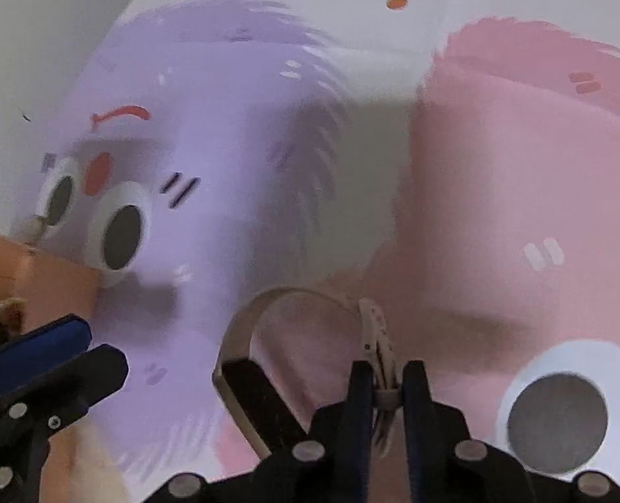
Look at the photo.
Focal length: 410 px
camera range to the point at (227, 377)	13.6 centimeters
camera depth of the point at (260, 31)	22.9 centimeters
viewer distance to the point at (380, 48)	19.1 centimeters
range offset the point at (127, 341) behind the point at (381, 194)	3.5 centimeters
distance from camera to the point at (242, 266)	18.4 centimeters
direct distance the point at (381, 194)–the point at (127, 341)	15.5 centimeters
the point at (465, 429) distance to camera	8.2 centimeters
